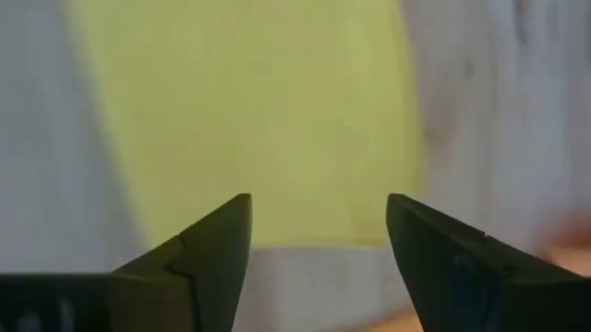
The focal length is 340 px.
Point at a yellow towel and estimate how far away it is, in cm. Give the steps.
Location: (247, 54)
Opposite edges: (99, 103), (416, 103)
Span in the image = 416 - 99 = 317 px
Physical span ≈ 19.6 cm
Depth = focal length · physical span / span in the image = 340 · 19.6 / 317 = 21.0 cm
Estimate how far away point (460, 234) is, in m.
0.074
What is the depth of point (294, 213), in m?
0.216
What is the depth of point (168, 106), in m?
0.205
